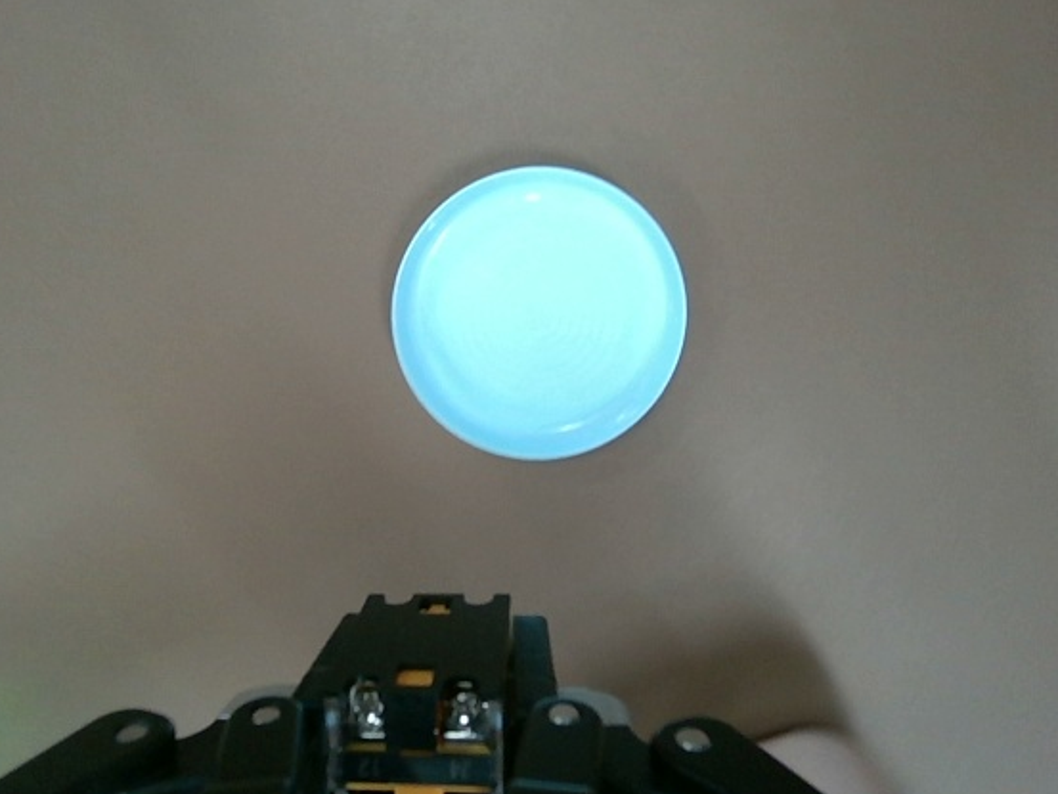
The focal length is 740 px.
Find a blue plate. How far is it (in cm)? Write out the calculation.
Location: (542, 303)
Edges: (393, 312), (685, 312)
Span in pixels = 685 − 393 = 292 px
Actual span ≈ 18.6 cm
Depth = focal length × actual span / span in pixels = 740 × 18.6 / 292 = 47.1 cm
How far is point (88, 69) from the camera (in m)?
0.46
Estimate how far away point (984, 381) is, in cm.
48.5
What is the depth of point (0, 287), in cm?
50.0
